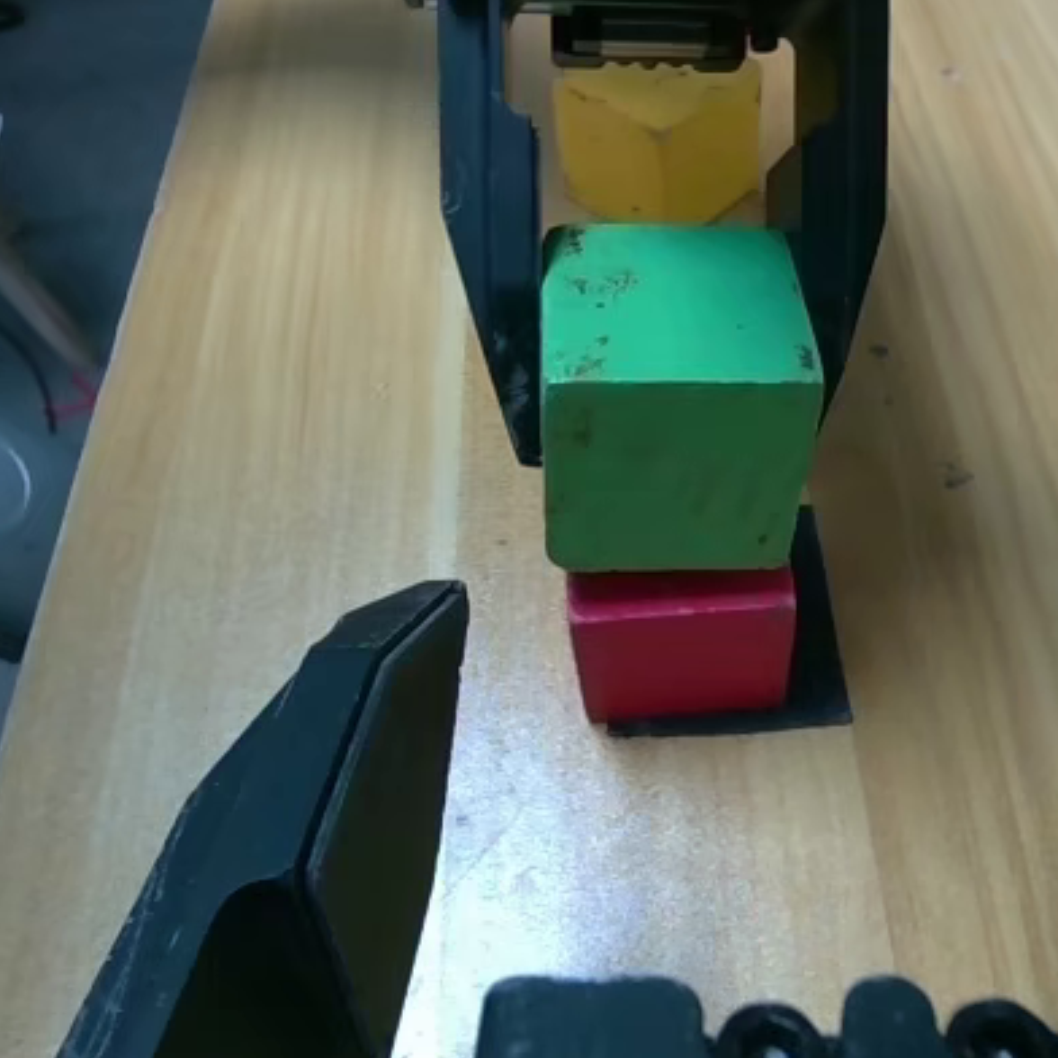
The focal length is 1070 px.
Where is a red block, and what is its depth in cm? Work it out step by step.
Position in the image: (678, 638)
Edge pixels: (574, 649), (795, 642)
Size in the image = √((795 − 574)² + (649 − 642)²) = 221 px
True size ≈ 3.9 cm
Depth = focal length × true size ÷ size in the image = 1070 × 3.9 ÷ 221 = 18.9 cm
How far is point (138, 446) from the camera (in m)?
0.250
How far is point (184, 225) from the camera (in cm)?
29.3
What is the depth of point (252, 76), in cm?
33.2
